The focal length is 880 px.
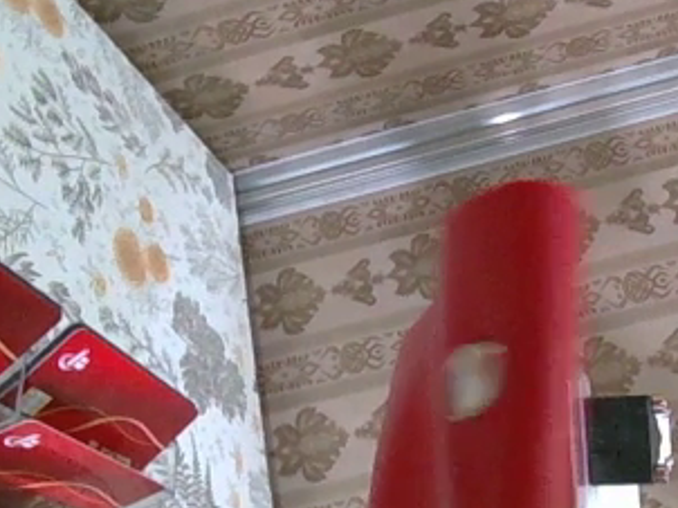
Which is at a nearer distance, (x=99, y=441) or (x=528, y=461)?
(x=528, y=461)

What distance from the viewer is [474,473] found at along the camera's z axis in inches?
2.67

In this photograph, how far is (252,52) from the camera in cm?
72.9

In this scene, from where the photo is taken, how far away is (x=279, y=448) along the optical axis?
2.657 feet

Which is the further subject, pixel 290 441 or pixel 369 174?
pixel 369 174

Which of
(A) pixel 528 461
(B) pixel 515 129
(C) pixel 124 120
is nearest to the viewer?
(A) pixel 528 461

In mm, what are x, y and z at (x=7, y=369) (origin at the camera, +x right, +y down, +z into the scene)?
(-97, 35, 278)

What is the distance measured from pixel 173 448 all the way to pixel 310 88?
340mm

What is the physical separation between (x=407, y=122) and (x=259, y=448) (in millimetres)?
335

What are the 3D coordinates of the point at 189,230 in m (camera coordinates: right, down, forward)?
(-0.116, -0.018, 0.723)

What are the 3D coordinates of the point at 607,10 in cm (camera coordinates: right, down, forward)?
(23.1, -21.1, 73.0)

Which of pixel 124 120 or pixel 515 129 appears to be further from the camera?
pixel 515 129

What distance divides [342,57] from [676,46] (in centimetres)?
31.8

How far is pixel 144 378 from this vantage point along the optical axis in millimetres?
322

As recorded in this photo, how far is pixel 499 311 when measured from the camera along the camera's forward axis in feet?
0.23

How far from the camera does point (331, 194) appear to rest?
2.897 feet

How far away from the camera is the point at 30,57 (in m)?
0.55

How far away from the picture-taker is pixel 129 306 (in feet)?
1.91

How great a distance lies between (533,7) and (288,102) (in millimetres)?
231

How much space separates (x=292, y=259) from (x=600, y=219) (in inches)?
11.90

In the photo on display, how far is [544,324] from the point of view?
6.9 cm

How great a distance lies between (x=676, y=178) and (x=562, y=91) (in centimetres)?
13.9

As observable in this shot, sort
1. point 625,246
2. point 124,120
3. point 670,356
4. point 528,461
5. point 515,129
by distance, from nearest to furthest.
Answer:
point 528,461 → point 124,120 → point 670,356 → point 625,246 → point 515,129
